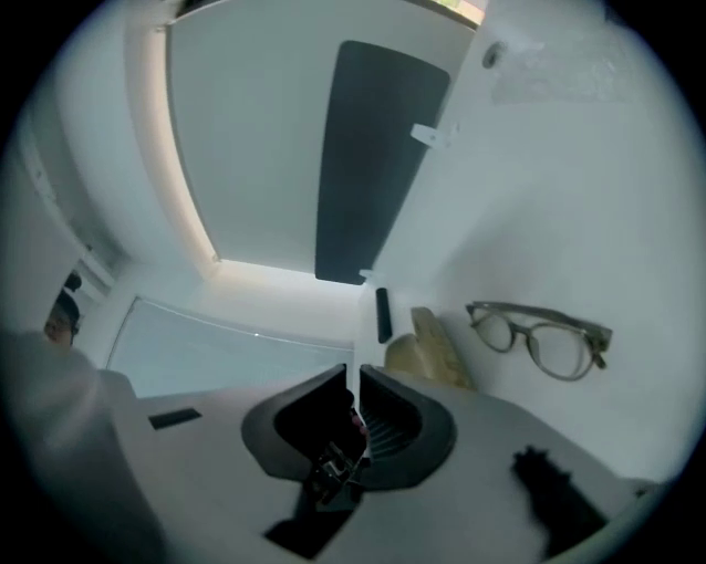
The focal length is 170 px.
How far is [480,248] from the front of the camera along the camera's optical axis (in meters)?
0.187

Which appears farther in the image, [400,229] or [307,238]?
[307,238]

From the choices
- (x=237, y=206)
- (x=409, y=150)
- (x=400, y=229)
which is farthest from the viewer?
(x=237, y=206)

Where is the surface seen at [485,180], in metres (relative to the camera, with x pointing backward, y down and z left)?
(-0.175, -0.141, -0.184)

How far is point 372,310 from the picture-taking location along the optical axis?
2.146 feet

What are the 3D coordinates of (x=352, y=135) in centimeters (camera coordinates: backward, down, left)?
(-31.3, -33.9, 0.2)

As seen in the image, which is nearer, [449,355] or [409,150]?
[449,355]

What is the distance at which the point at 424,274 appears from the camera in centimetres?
32.2

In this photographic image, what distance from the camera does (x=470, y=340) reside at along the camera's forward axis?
0.182 m

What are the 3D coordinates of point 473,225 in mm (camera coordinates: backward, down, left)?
(-202, -82, -172)

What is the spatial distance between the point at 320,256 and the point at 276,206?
0.306 meters

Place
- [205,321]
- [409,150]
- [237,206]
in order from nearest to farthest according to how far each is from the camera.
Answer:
1. [409,150]
2. [237,206]
3. [205,321]

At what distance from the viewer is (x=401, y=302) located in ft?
1.348

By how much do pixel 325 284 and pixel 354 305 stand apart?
0.227 meters

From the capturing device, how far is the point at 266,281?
97.9cm

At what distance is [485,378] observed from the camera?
145mm

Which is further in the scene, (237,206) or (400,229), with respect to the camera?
(237,206)

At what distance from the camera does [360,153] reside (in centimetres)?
34.7

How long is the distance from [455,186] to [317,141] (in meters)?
0.473

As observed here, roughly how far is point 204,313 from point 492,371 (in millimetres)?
1228

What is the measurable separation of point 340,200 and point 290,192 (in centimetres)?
29.0

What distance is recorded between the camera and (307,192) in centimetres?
60.6

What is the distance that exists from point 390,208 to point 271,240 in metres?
0.633
